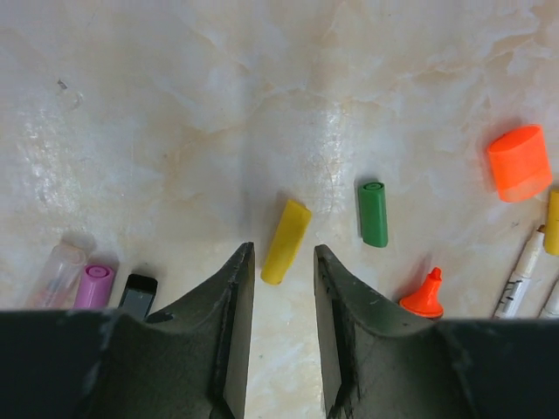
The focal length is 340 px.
Camera-to-point 86,13 range?

4.4 inches

Compare the depth of point 498,144 and point 79,113. Which is farther?

point 498,144

Report the point-to-point distance between point 498,144 and point 535,254.

3.2 inches

Who is nearer to the camera, point 126,231 or point 535,254?

point 126,231

What's the depth of point 282,192 in this frame?

6.1 inches

Tell me how far it is between point 226,111 and point 282,192.

1.7 inches

Compute the depth of point 226,111 in camera coordinates.

5.3 inches

